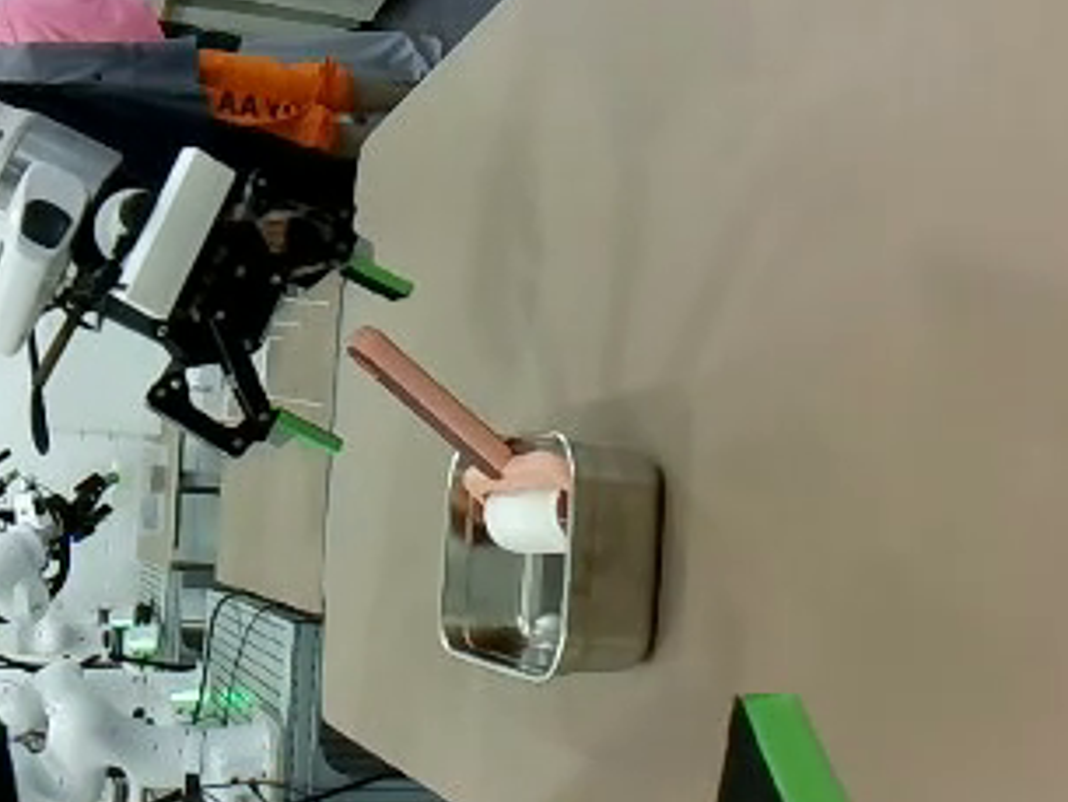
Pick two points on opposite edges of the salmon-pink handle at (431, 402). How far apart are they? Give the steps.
True size ≈ 10.5 cm
Edge pixels: (354, 334), (501, 464)
Size in pixels = sqrt((501 - 354)^2 + (464 - 334)^2) = 196 px
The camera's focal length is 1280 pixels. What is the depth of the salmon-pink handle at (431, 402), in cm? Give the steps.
Depth = focal length * true size / size in pixels = 1280 * 10.5 / 196 = 68.6 cm
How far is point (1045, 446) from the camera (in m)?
0.385
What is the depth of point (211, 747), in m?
2.175
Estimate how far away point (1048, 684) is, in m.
0.369
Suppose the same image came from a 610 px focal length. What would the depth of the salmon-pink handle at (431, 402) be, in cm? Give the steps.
Depth = focal length * true size / size in pixels = 610 * 10.5 / 196 = 32.7 cm
